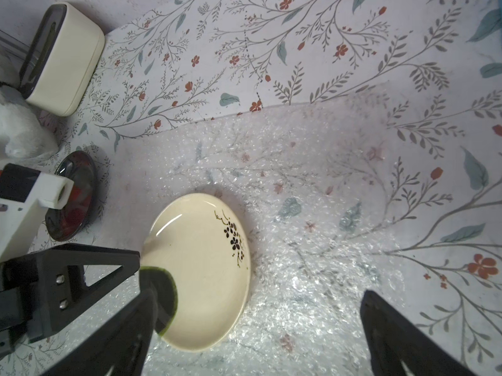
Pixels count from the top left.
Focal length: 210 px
Query: Is the black plate at [65, 221] farther from or closer to the camera than the bubble wrap at [256, 158]? State which.
Result: farther
Query: Horizontally in the image, is the bubble wrap at [256, 158] on the left or the right of the black plate at [65, 221]?
Result: right
Query: In the wrist camera image, does the black plate at [65, 221] need to be moved right or left to be at the cream plate at [195, 244]?
Result: right
Query: Compared to the cream plate at [195, 244], is the bubble wrap at [256, 158] down or up on screen?
Result: up
Query: Quick one: in the image, is the black plate at [65, 221] down or up from the bubble wrap at [256, 158]?
Result: down
